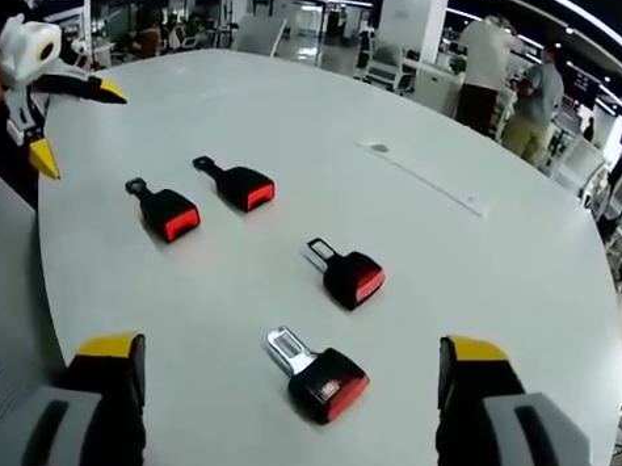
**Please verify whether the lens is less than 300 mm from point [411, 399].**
yes

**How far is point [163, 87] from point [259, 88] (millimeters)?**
roughly 334 mm

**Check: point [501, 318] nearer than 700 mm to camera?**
yes

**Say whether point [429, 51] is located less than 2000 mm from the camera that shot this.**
no

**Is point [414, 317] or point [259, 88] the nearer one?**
point [414, 317]

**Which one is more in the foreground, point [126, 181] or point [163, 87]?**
point [126, 181]

